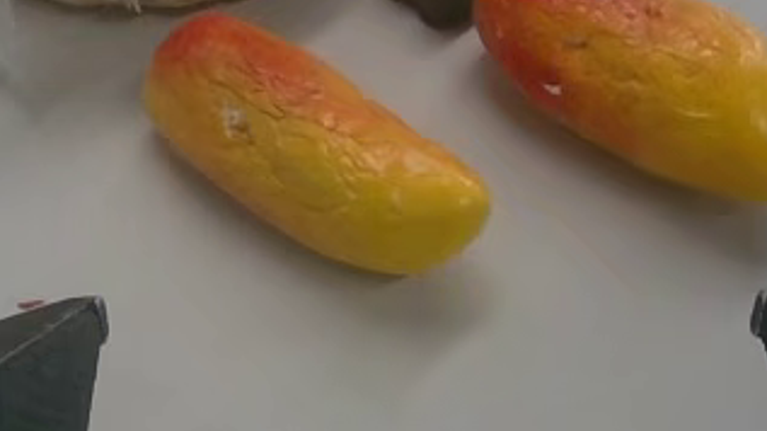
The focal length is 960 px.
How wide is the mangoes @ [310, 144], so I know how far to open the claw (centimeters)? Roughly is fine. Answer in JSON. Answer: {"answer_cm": 4}
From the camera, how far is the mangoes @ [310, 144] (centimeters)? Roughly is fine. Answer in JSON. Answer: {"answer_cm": 24}
